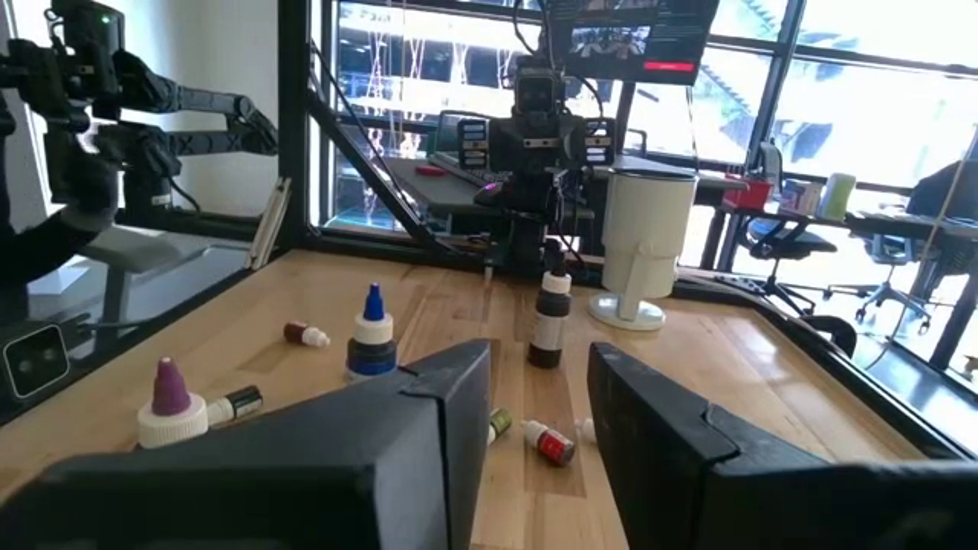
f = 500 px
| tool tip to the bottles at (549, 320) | 39 cm |
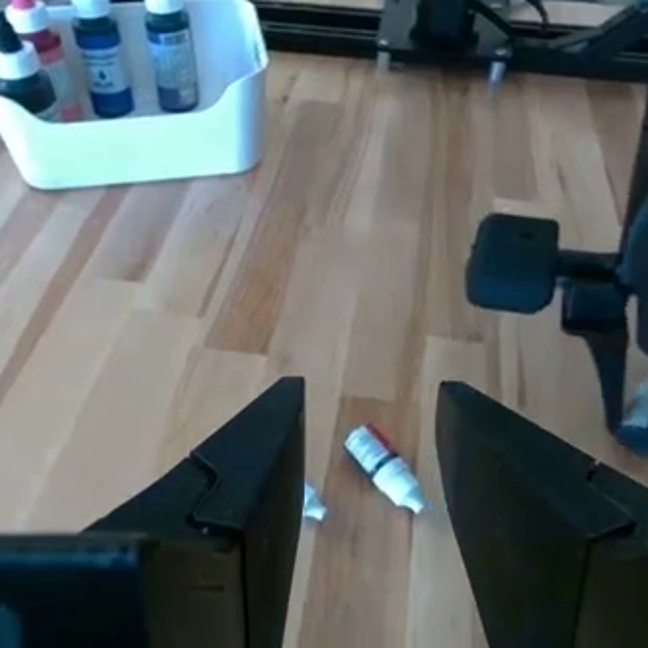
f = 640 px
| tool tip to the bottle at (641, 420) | 26 cm |
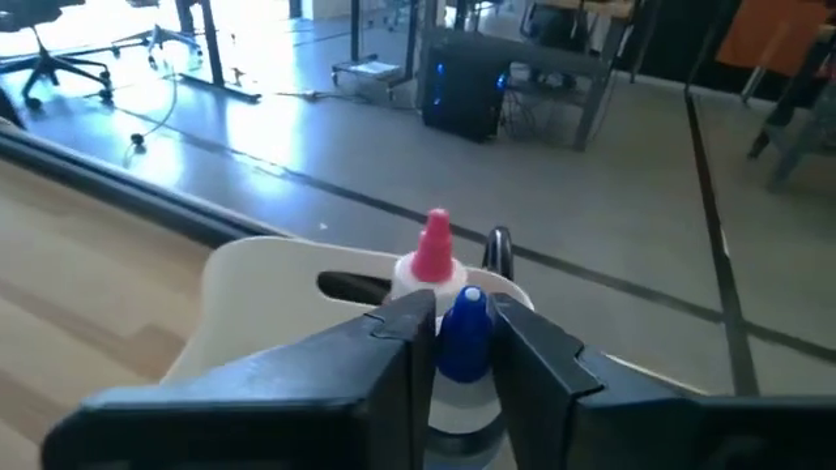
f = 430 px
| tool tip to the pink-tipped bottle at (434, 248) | 4 cm |
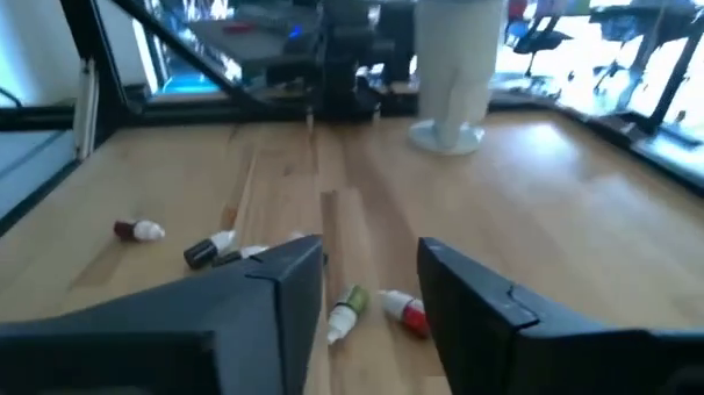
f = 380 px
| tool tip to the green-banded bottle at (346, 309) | 17 cm |
